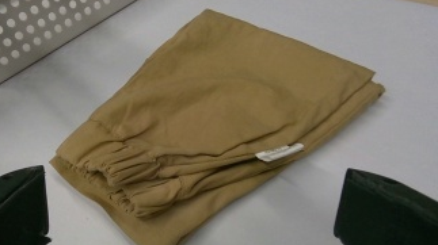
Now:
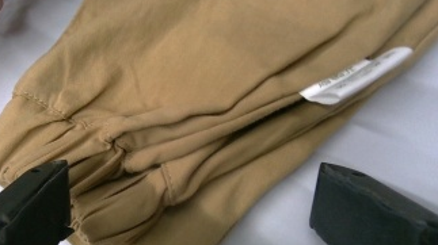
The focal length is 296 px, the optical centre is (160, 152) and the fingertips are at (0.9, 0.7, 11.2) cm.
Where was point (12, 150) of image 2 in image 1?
[89, 152]
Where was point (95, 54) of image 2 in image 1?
[145, 108]
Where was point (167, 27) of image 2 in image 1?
[190, 104]
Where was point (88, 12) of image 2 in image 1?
[141, 82]
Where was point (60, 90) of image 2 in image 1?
[120, 123]
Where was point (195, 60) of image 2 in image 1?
[204, 125]
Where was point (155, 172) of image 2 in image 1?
[175, 179]
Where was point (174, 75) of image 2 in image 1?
[190, 130]
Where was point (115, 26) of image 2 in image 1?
[161, 96]
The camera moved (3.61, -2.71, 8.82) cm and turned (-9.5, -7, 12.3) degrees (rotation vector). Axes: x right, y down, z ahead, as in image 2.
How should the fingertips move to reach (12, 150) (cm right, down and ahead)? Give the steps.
Same point in image 1: (89, 152)
Lens distortion: small
With the camera's turn undone = (89, 152) rotated by (9.5, 7, -12.3) degrees = (122, 115)
Shift in x = 122 − 12 = 110 px
Pixels from centre = 122 − 160 = -38 px
Depth = (focal length × move right − pixels from centre × move ahead) ÷ shift = (296 × 3.61 − (-38) × 8.82) ÷ 110 = (1068.56 − (-335.16)) ÷ 110 = 1403.72 ÷ 110 = 12.8 cm
Right of the camera = (x − centre x) × depth ÷ focal length = (12 − 160) × 12.8 ÷ 296 = -6.4 cm
Down from the camera = (y − centre y) × depth ÷ focal length = (150 − 152) × 12.8 ÷ 296 = -0.1 cm
Offset = (right, down, depth) − fingertips = (-6.4, -0.1, 12.8) − (0.9, 0.7, 11.2) = (-7.3, -0.8, 1.6) cm
Is that point where the fingertips would close? no
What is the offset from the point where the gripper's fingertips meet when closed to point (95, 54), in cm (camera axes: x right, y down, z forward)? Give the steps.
Same point in image 1: (145, 108)
Lens distortion: small
With the camera's turn undone = (145, 108) rotated by (9.5, 7, -12.3) degrees = (166, 57)
Shift in x = 166 − 95 = 71 px
Pixels from centre = 166 − 160 = 6 px
Depth = (focal length × move right − pixels from centre × move ahead) ÷ shift = (296 × 3.61 − 6 × 8.82) ÷ 71 = (1068.56 − 52.92) ÷ 71 = 1015.64 ÷ 71 = 14.3 cm
Right of the camera = (x − centre x) × depth ÷ focal length = (95 − 160) × 14.3 ÷ 296 = -3.1 cm
Down from the camera = (y − centre y) × depth ÷ focal length = (54 − 152) × 14.3 ÷ 296 = -4.7 cm
Offset = (right, down, depth) − fingertips = (-3.1, -4.7, 14.3) − (0.9, 0.7, 11.2) = (-4.0, -5.4, 3.1) cm
Is that point where the fingertips would close? no
